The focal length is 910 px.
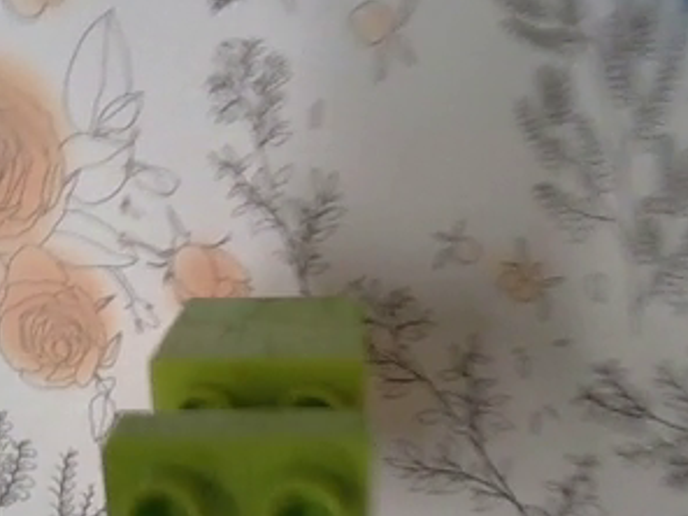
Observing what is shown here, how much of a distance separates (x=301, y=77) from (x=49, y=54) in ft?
0.18

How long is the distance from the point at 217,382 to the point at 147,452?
2.8 centimetres

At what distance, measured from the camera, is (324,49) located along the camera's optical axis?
196 millimetres

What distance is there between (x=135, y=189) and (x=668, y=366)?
126 mm

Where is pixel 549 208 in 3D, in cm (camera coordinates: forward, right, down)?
(20.3, 4.4, -1.0)

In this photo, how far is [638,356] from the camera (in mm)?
210

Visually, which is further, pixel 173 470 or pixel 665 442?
pixel 665 442

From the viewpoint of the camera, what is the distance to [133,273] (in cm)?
20.5

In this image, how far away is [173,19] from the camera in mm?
194

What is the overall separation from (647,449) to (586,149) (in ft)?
0.23

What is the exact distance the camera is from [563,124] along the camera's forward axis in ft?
0.65

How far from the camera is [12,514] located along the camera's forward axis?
0.22 meters

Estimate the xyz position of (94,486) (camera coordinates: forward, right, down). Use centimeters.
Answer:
(21.6, -6.2, 5.6)

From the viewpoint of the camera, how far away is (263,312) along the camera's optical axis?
15.7cm

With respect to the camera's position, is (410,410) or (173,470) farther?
(410,410)

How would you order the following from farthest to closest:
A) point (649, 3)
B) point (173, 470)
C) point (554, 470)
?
point (554, 470)
point (649, 3)
point (173, 470)

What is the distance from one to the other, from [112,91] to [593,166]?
104 millimetres

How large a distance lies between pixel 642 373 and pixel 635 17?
77 mm

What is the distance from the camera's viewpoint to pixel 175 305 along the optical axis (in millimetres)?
206

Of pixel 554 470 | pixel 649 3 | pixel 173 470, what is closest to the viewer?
pixel 173 470

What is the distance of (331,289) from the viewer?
20.6 cm

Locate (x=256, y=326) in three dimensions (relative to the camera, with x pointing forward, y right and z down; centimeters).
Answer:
(14.7, -1.4, 1.1)

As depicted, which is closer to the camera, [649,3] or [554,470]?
[649,3]
